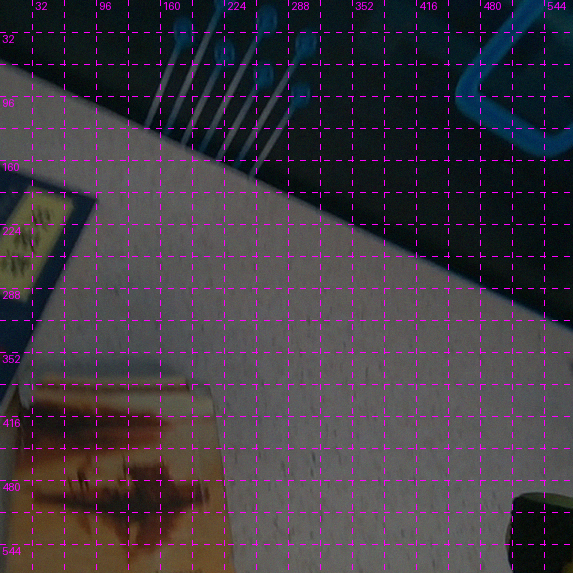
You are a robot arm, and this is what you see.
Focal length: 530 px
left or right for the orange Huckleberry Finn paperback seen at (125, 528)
left

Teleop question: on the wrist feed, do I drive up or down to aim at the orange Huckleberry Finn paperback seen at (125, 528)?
down

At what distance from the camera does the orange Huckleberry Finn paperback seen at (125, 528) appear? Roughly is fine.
25 cm

